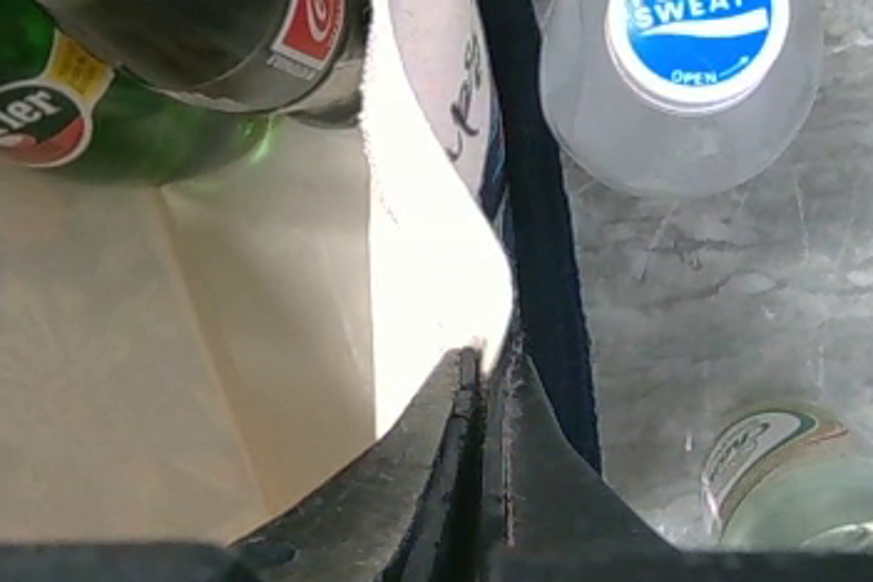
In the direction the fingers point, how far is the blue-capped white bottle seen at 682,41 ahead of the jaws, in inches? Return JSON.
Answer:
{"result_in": 1.9}
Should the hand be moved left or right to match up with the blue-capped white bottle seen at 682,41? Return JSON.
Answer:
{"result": "right"}
